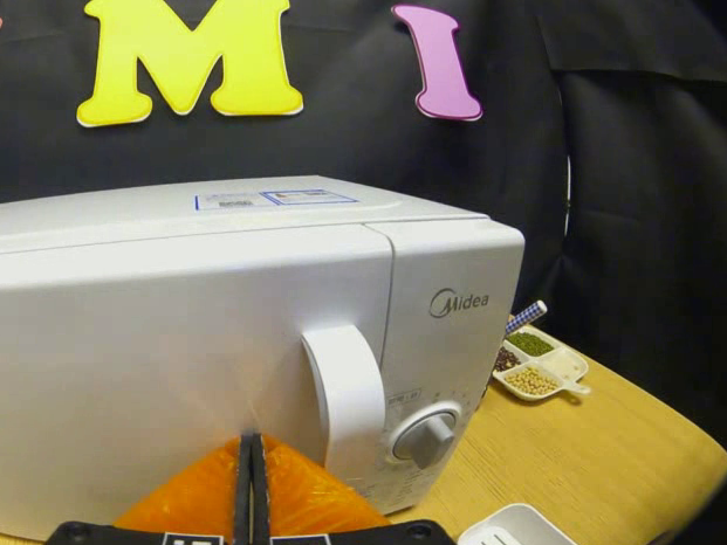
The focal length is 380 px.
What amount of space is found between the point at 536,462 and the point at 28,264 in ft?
1.288

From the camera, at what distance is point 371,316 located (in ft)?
0.415

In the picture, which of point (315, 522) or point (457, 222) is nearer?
point (315, 522)

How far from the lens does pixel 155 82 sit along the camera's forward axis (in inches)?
16.21

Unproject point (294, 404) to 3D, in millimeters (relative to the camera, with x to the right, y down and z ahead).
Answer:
(-23, 55, 128)

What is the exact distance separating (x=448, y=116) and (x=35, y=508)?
770mm

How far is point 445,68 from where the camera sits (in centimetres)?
60.1

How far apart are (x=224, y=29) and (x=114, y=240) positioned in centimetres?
55.1

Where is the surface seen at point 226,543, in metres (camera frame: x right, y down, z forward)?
(-0.024, 0.069, 0.058)

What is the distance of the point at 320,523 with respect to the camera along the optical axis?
7.7cm

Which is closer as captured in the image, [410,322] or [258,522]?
[258,522]

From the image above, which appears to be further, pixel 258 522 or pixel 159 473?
pixel 159 473

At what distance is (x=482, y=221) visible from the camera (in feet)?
0.521

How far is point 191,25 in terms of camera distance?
40.9 centimetres

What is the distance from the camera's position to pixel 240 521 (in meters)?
0.073

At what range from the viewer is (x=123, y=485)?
109 mm

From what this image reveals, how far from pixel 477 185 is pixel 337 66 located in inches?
14.09
